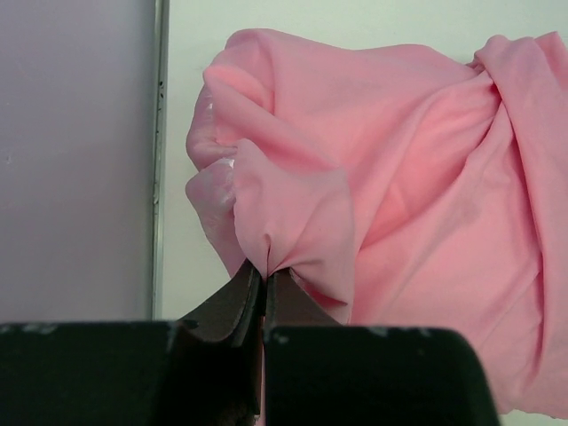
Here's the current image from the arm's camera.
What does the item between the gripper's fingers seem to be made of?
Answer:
Soft, thin fabric.
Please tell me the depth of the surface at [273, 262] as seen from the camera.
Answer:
0.122 meters.
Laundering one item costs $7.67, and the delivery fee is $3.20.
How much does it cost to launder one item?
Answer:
Laundering one item costs $7.67.
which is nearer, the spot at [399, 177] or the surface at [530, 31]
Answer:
The spot at [399, 177].
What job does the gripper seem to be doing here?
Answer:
Handling a cloth, perhaps to fold or move it.
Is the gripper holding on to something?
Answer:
Yes, it is.
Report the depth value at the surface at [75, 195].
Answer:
0.305 meters.
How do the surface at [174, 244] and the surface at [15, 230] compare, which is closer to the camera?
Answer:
The surface at [15, 230].
